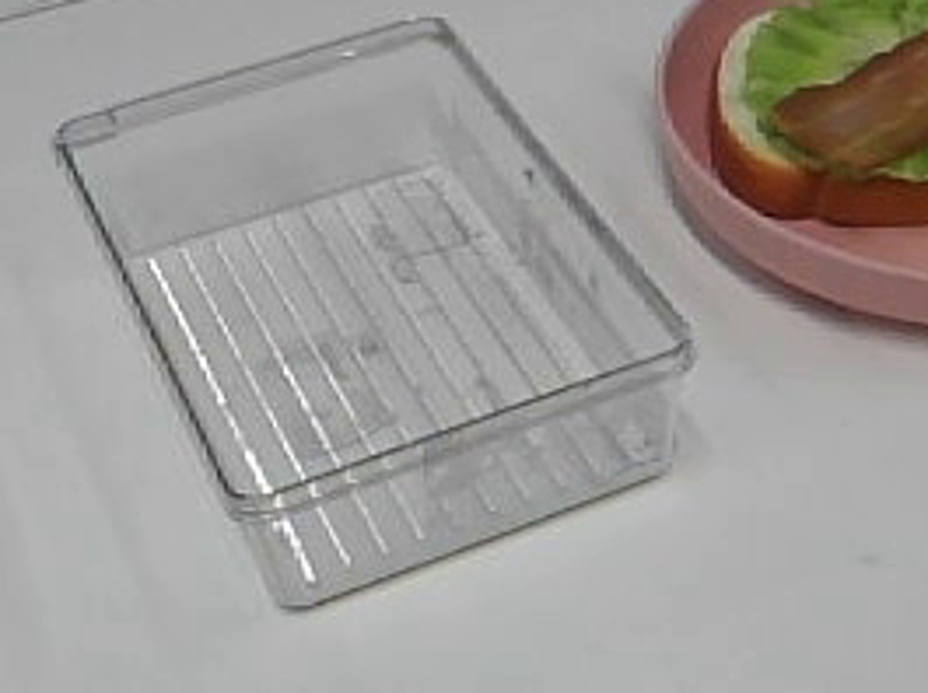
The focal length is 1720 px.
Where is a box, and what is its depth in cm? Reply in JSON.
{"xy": [421, 355], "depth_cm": 54.0}
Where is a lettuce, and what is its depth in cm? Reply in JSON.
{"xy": [856, 15], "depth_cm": 60.1}
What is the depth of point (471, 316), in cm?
55.0
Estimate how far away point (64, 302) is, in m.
0.56
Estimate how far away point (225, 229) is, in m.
0.58
